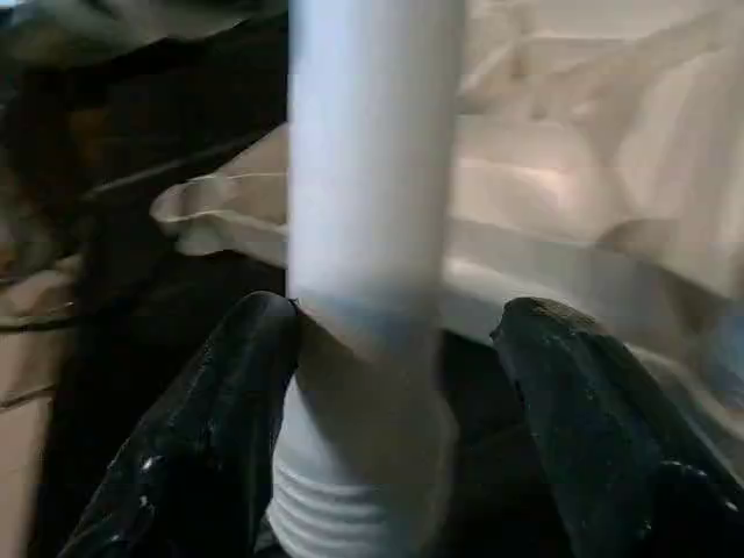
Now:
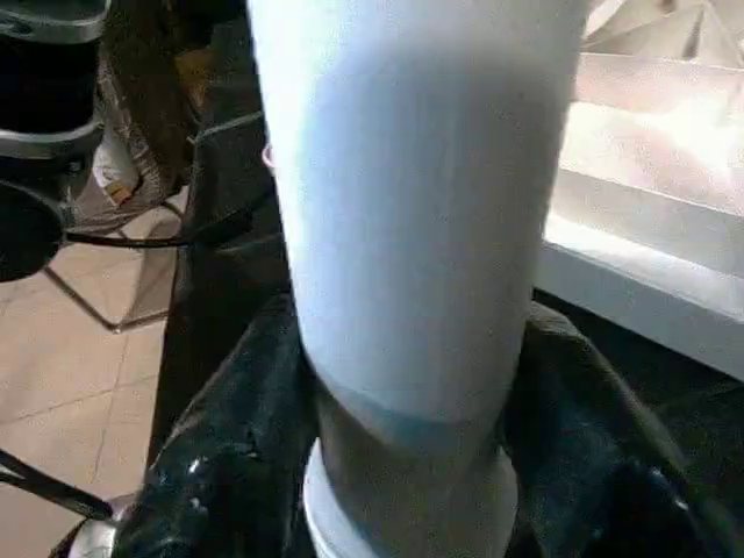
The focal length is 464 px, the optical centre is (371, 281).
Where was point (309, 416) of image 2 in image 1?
on the gripper
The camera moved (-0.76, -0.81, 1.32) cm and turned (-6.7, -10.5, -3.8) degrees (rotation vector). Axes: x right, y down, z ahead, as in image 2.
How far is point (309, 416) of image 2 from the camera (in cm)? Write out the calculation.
Same point in image 1: it moves with the camera, so can't triangulate
Estimated depth ≈ 7.2 cm
